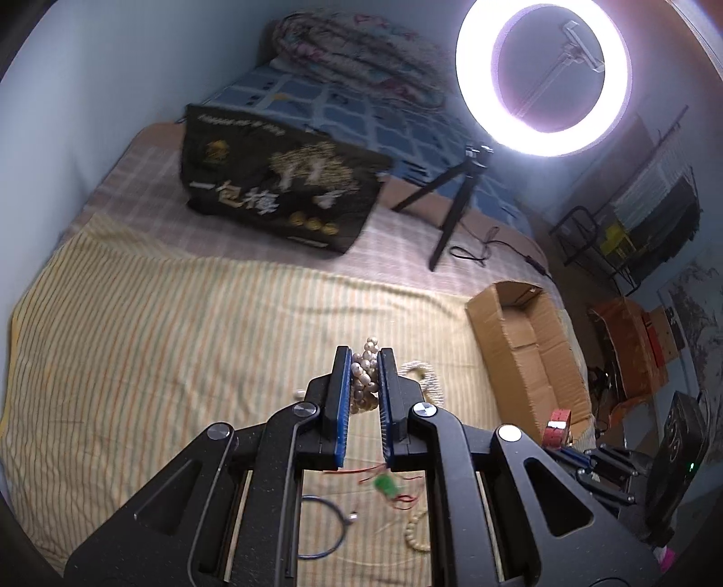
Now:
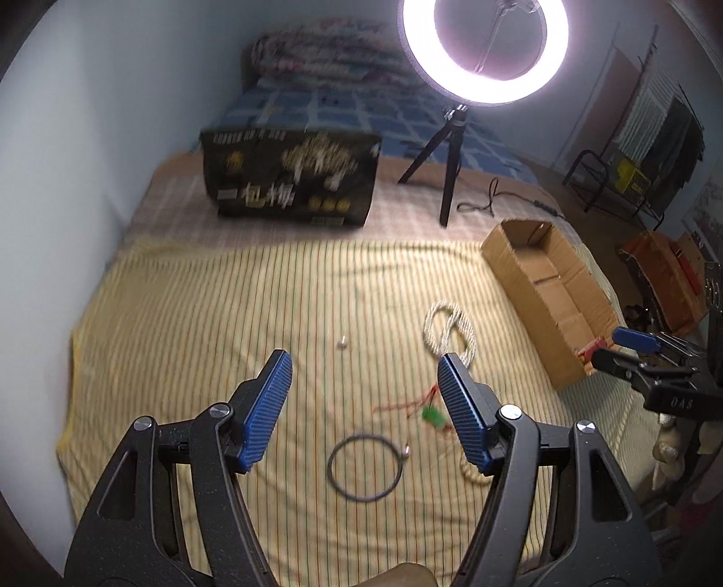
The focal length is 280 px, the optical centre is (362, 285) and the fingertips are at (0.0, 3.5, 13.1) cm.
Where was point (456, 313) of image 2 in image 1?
[429, 376]
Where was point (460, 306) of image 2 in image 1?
[434, 367]
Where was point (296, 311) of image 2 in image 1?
[253, 346]
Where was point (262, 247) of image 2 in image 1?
[228, 258]
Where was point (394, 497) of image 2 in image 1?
[334, 558]
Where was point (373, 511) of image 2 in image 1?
[311, 568]
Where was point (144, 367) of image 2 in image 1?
[79, 375]
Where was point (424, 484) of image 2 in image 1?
[366, 549]
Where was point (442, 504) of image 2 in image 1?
[381, 567]
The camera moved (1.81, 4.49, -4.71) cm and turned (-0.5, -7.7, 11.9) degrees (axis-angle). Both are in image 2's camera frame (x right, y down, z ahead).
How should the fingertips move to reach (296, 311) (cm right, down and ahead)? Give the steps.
In image 1: (253, 346)
Lens distortion: too large to triangulate
Depth by eye ≈ 31.2 cm
Right of the camera ≈ -7.5 cm
Down from the camera ≈ 3.0 cm
Offset = (right, down, depth) - fingertips = (-7.5, 3.0, 31.2) - (0.0, 3.5, 13.1) = (-7.5, -0.5, 18.1) cm
Between the fingers? no
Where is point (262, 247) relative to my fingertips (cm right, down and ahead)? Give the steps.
In image 1: (228, 258)
Lens distortion: too large to triangulate
Depth by eye ≈ 34.7 cm
Right of the camera ≈ -13.0 cm
Down from the camera ≈ -5.0 cm
Offset = (right, down, depth) - fingertips = (-13.0, -5.0, 34.7) - (0.0, 3.5, 13.1) = (-13.0, -8.5, 21.6) cm
Between the fingers? no
